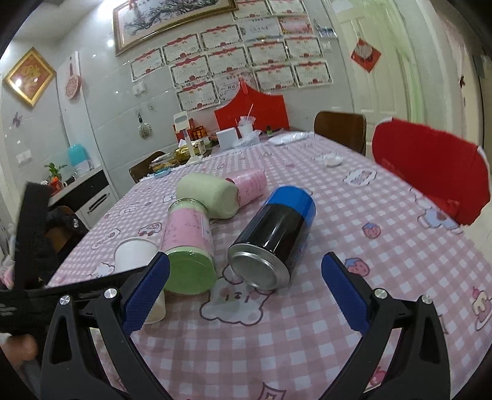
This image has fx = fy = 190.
- If this image were projected onto a thin screen and watched from in front of the screen, would the pink roll @ <250, 182> appear to the left or right of the white paper cup @ <134, 253>?
= right
- Which way, right or left, should you tell someone standing behind the camera and facing the same way to turn so the white paper cup @ <134, 253> is straight ahead?
= left
- Suppose both were swapped for identical balls at the same spots. Which ball would appear larger, the blue can @ <263, 256> or the pink roll @ <250, 182>?
= the blue can
